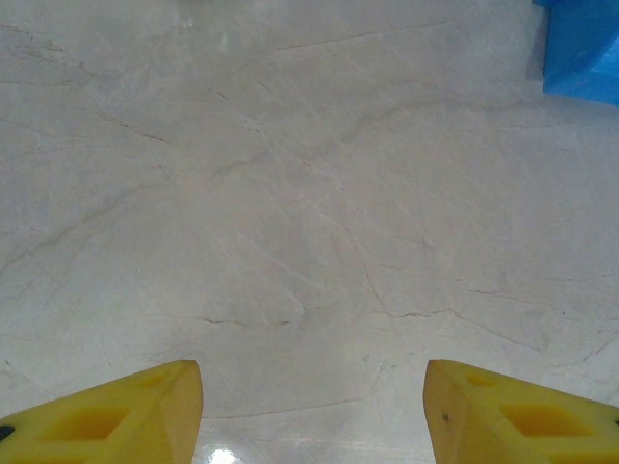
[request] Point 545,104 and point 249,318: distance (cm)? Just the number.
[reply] 21.0
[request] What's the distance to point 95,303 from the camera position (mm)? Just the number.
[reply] 219
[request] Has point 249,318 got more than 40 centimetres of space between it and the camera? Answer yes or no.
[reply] No
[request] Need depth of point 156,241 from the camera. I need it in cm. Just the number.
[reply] 22.1
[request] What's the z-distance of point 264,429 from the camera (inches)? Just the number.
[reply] 8.8
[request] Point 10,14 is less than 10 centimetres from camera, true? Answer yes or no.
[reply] No
